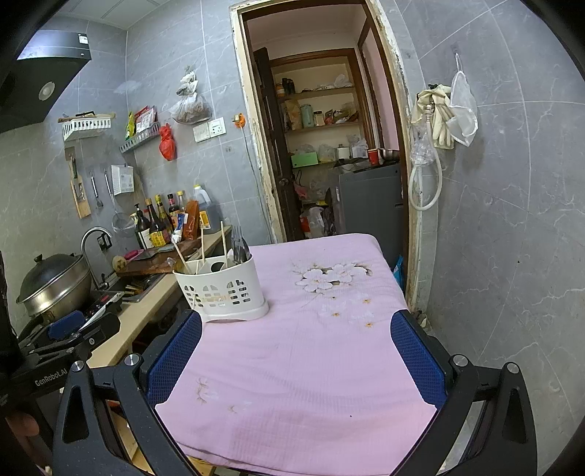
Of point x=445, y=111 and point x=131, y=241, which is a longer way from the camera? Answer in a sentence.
Point x=131, y=241 is deeper.

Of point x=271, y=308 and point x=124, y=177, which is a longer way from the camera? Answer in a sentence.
Point x=124, y=177 is deeper.

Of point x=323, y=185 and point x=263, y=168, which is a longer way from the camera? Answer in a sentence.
Point x=323, y=185 is deeper.

